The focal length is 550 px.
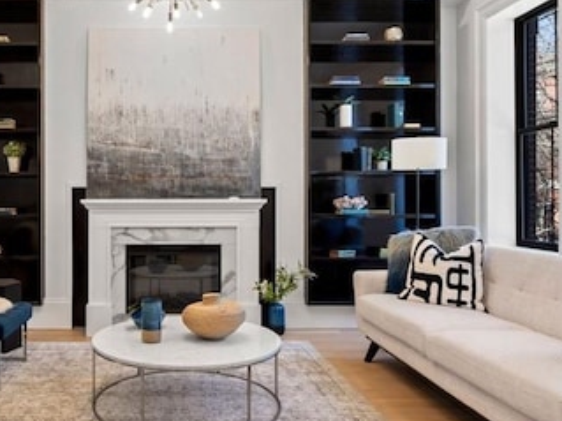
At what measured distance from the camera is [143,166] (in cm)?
468

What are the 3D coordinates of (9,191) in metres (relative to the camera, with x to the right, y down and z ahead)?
(-2.47, -0.18, 4.67)

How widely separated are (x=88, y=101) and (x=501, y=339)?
11.6ft

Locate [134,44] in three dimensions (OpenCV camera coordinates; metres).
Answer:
(-1.28, -1.45, 4.66)

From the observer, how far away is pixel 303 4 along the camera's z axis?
4.97 meters

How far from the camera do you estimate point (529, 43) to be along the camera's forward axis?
4977mm

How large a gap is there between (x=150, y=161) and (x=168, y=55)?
941mm

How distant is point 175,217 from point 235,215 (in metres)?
0.51

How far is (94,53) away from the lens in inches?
181

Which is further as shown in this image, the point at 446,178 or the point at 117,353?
the point at 446,178

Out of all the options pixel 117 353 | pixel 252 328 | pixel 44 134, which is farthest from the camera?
pixel 44 134

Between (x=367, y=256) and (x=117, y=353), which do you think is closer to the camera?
(x=117, y=353)

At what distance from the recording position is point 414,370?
372 centimetres

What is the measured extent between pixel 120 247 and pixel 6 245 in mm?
1097

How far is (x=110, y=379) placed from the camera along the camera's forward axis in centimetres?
334

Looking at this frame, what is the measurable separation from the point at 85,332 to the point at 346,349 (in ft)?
7.00

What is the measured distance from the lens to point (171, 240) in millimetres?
4670

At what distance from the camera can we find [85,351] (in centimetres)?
396

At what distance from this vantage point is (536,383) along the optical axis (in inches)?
91.7

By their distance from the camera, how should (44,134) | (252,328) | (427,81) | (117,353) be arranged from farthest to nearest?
(427,81) > (44,134) > (252,328) > (117,353)

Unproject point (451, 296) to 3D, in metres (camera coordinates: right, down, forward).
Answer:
(1.03, 0.54, 3.76)

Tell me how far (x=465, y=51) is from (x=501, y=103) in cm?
58

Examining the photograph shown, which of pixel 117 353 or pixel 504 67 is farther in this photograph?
pixel 504 67
